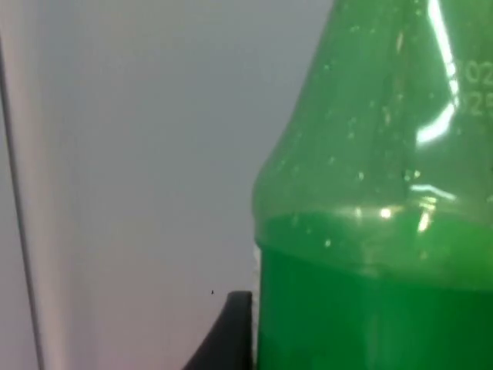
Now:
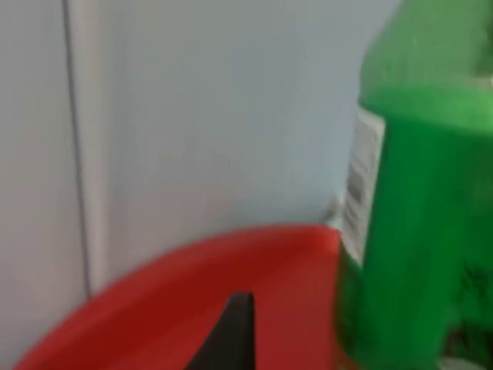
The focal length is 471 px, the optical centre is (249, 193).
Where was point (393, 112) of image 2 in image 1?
moved
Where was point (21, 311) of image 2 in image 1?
out of view
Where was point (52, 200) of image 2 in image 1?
[1, 355]
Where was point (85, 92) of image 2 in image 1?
[36, 243]
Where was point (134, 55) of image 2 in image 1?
[91, 203]
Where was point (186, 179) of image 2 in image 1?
[162, 319]
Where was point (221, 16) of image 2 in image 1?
[186, 157]
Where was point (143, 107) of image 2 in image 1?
[104, 251]
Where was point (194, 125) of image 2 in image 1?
[166, 262]
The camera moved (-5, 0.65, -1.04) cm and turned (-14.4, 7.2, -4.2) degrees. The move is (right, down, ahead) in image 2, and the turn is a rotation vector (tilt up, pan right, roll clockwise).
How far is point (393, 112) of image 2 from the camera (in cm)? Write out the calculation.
Match in image 1: it moved, so can't triangulate
Depth by eye ≈ 8.6 cm
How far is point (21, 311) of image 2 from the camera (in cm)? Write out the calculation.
Match in image 1: out of view, so can't triangulate
Depth by eye ≈ 21.9 cm
